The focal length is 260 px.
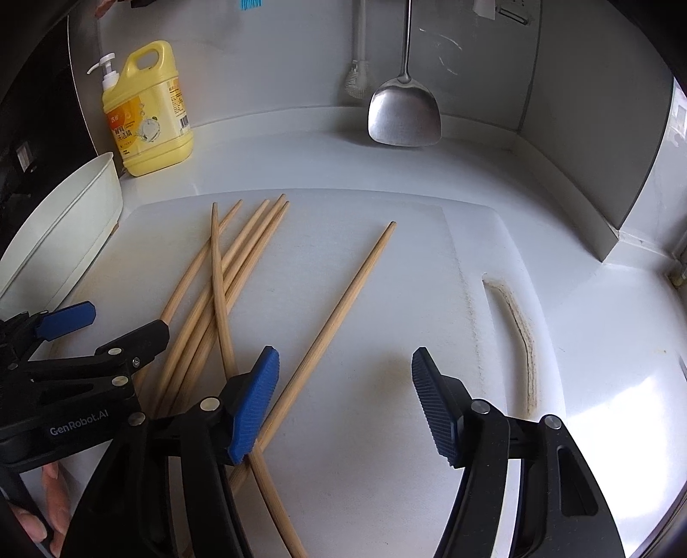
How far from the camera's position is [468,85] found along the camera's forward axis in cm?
28.1

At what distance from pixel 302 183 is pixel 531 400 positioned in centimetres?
26.2

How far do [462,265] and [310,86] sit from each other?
0.350 m

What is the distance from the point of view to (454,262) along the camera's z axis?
16.7 centimetres

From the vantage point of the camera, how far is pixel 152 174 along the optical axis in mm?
313

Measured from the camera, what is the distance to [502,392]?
0.115 m

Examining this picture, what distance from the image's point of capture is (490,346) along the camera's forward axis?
13.1 centimetres

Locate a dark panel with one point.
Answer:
[43, 107]

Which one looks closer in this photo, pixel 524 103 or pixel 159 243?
pixel 159 243

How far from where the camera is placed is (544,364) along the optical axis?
0.123 m

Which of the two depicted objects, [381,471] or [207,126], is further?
[207,126]

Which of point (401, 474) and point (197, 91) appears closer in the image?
point (401, 474)

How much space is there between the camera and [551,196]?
265mm

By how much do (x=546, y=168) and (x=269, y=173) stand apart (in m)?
0.382

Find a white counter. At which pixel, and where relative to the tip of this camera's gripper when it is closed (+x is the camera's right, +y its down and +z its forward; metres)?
(430,172), offset (0.095, -0.173, 0.138)

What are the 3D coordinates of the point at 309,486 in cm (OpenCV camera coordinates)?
(-1.6, 8.4, 9.1)

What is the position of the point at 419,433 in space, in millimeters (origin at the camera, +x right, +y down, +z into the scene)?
(34, 65, 106)

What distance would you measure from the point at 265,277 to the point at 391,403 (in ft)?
0.340

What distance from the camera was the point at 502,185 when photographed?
264 millimetres
